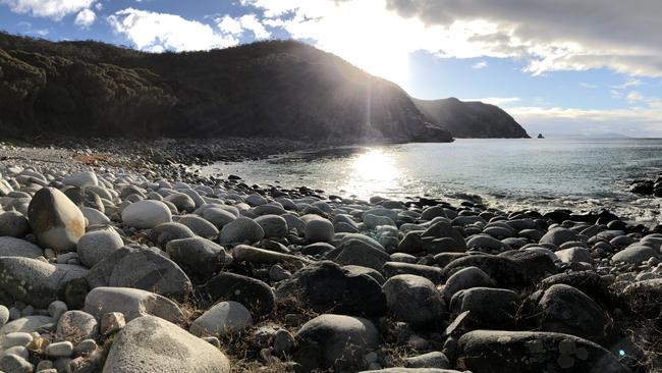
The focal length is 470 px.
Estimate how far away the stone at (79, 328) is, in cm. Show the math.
Opposite edges: (55, 327), (97, 327)
Physical size ≈ 29.7 cm
Size in pixels = 97 - 55 = 42 px
Depth = focal length * physical size / size in pixels = 470 * 29.7 / 42 = 332.4 cm
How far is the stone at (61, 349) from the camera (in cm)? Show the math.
Opposite edges: (44, 350), (74, 348)
Physical size ≈ 19.1 cm
Size in pixels = sqrt((74 - 44)^2 + (350 - 348)^2) = 30 px
Depth = focal length * physical size / size in pixels = 470 * 19.1 / 30 = 299.2 cm
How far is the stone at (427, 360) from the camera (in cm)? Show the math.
Opposite edges: (404, 360), (449, 361)
Physical size ≈ 32.8 cm
Size in pixels = sqrt((449 - 404)^2 + (361 - 360)^2) = 45 px
Depth = focal length * physical size / size in pixels = 470 * 32.8 / 45 = 342.6 cm
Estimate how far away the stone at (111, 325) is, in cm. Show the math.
Opposite edges: (100, 322), (126, 322)
Physical size ≈ 18.7 cm
Size in pixels = 126 - 100 = 26 px
Depth = focal length * physical size / size in pixels = 470 * 18.7 / 26 = 338.0 cm
